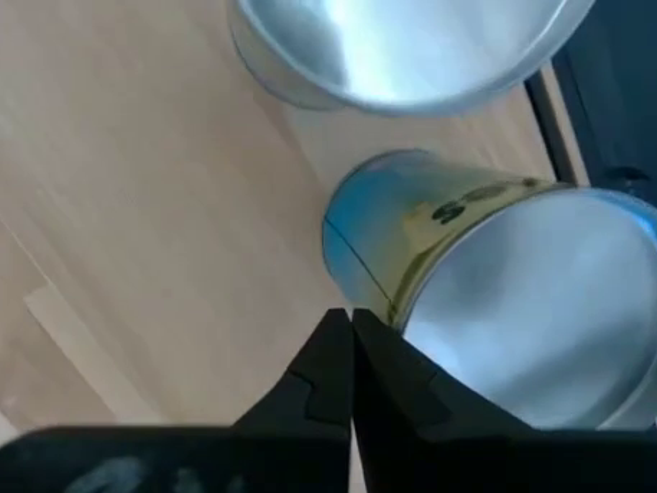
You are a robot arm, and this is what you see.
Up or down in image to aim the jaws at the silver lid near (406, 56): up
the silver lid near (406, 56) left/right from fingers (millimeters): right 8
